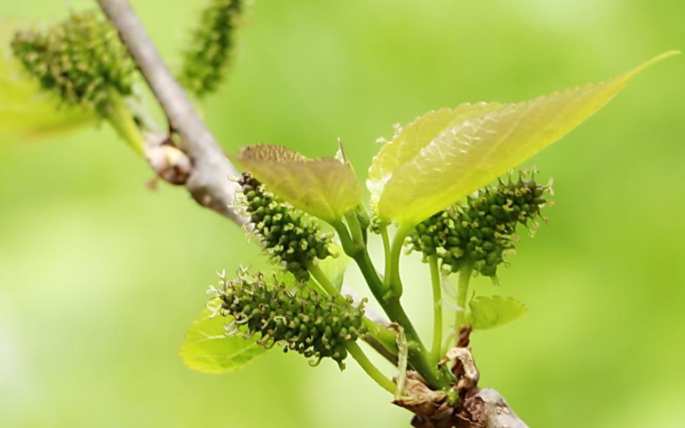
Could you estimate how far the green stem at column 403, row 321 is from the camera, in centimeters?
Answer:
14.6 centimeters
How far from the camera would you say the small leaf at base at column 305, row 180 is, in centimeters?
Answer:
12.9 centimeters
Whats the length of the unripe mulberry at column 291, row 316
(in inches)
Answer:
0.7 inches
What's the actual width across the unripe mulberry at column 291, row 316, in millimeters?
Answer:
8 millimeters
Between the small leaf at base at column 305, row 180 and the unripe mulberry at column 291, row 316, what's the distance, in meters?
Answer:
0.017 meters
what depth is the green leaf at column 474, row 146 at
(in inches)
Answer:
5.1 inches
